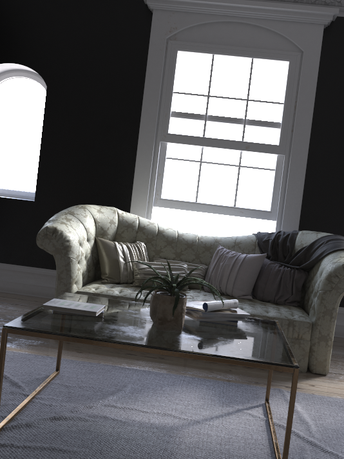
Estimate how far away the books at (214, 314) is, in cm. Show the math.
Endpoints: (186, 314), (248, 313)
True size: about 38.5 cm
Apparent size = sqrt((248 - 186)^2 + (314 - 313)^2) = 62 px
Focal length: about 570 px
Distance = focal length * true size / apparent size = 570 * 38.5 / 62 = 354.0 cm
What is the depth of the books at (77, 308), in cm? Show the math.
Endpoints: (44, 303), (103, 311)
True size: about 34.0 cm
Apparent size = sqrt((103 - 44)^2 + (311 - 303)^2) = 60 px
Distance = focal length * true size / apparent size = 570 * 34.0 / 60 = 323.0 cm
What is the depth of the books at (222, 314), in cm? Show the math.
Endpoints: (187, 313), (248, 313)
True size: about 37.9 cm
Apparent size = 248 - 187 = 61 px
Distance = focal length * true size / apparent size = 570 * 37.9 / 61 = 354.1 cm
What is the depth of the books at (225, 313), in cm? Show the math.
Endpoints: (200, 311), (249, 314)
True size: about 30.5 cm
Apparent size = sqrt((249 - 200)^2 + (314 - 311)^2) = 49 px
Distance = focal length * true size / apparent size = 570 * 30.5 / 49 = 354.8 cm
